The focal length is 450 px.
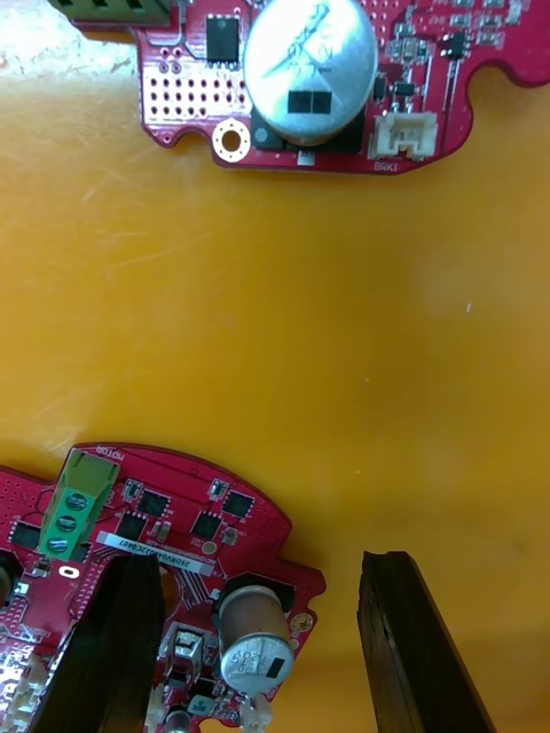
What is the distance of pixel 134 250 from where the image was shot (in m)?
0.085

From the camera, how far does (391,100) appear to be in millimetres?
68

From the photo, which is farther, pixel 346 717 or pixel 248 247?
pixel 346 717

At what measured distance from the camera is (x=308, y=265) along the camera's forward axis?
8.8cm

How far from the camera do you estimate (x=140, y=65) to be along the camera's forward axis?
2.74 inches

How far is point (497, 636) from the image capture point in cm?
13.1

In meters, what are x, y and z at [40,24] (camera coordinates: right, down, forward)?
(-0.036, -0.053, 0.071)

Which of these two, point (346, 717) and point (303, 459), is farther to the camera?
point (346, 717)

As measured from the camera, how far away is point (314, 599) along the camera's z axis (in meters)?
0.121

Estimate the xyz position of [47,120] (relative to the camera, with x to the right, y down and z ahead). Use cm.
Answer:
(-3.7, -4.0, 7.6)

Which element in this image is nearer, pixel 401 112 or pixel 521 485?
pixel 401 112

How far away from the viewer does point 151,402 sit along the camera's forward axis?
0.097 m

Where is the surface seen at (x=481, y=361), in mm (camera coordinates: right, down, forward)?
(47, 1, 98)

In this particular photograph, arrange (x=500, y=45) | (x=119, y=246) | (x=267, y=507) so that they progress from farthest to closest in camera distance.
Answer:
(x=267, y=507) → (x=119, y=246) → (x=500, y=45)

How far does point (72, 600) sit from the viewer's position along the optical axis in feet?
0.349

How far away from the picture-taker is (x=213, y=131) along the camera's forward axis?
0.072m

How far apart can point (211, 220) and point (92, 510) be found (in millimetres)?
61

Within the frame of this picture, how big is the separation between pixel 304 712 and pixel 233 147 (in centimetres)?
16.1

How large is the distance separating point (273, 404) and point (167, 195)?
0.156ft

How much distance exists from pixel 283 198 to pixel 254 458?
5.7 centimetres

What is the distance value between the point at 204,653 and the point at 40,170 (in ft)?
0.381

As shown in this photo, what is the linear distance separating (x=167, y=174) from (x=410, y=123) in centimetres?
4.2

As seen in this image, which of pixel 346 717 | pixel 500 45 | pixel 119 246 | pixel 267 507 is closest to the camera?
pixel 500 45
